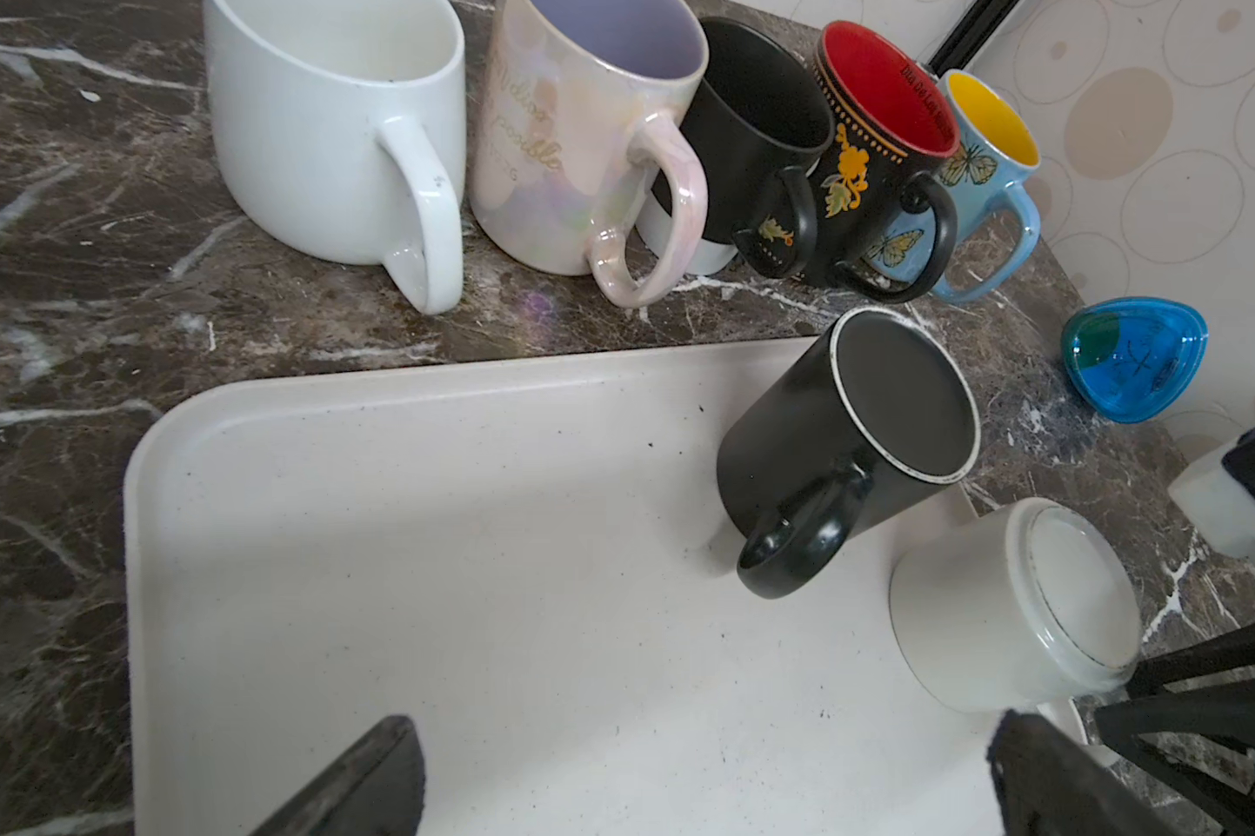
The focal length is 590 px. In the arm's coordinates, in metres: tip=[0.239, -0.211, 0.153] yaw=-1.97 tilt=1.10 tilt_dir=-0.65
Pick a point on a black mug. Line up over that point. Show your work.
Black mug: at (853, 440)
Spot straight below the gripper: (519, 799)
Error right in the picture ≈ 0.088 m
Error up in the picture ≈ 0.107 m
Picture right, in the arm's axes = (cos(yaw), sin(yaw)) = (cos(-1.97), sin(-1.97)) = (-0.389, -0.921)
Picture up, in the arm's axes = (-sin(yaw), cos(yaw)) = (0.921, -0.389)
Move = error right × picture right + error up × picture up = 0.088 × (-0.389, -0.921) + 0.107 × (0.921, -0.389) = (0.064, -0.123) m
Target = tip + move = (0.239, -0.211) + (0.064, -0.123) = (0.303, -0.334) m
Distance to move = √(0.064² + (-0.123)²) = 0.139 m
Already lined up (within 0.02 m)? 0.139 ≥ 0.02, so no
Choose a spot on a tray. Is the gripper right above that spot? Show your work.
Tray: at (448, 545)
Spot straight below the gripper: (519, 799)
Error right in the picture ≈ -0.041 m
Error up in the picture ≈ 0.078 m
Picture right, in the arm's axes = (cos(yaw), sin(yaw)) = (cos(-1.97), sin(-1.97)) = (-0.389, -0.921)
Picture up, in the arm's axes = (-sin(yaw), cos(yaw)) = (0.921, -0.389)
Move = error right × picture right + error up × picture up = -0.041 × (-0.389, -0.921) + 0.078 × (0.921, -0.389) = (0.088, 0.007) m
Target = tip + move = (0.239, -0.211) + (0.088, 0.007) = (0.327, -0.204) m
Distance to move = √(0.088² + 0.007²) = 0.088 m
Lined up (within 0.02 m)? 0.088 ≥ 0.02, so no
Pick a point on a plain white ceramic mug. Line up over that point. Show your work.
Plain white ceramic mug: at (337, 100)
Spot straight below the gripper: (519, 799)
Error right in the picture ≈ -0.109 m
Error up in the picture ≈ 0.189 m
Picture right, in the arm's axes = (cos(yaw), sin(yaw)) = (cos(-1.97), sin(-1.97)) = (-0.389, -0.921)
Picture up, in the arm's axes = (-sin(yaw), cos(yaw)) = (0.921, -0.389)
Move = error right × picture right + error up × picture up = -0.109 × (-0.389, -0.921) + 0.189 × (0.921, -0.389) = (0.216, 0.027) m
Target = tip + move = (0.239, -0.211) + (0.216, 0.027) = (0.455, -0.184) m
Distance to move = √(0.216² + 0.027²) = 0.218 m
Already lined up (within 0.02 m)? 0.218 ≥ 0.02, so no
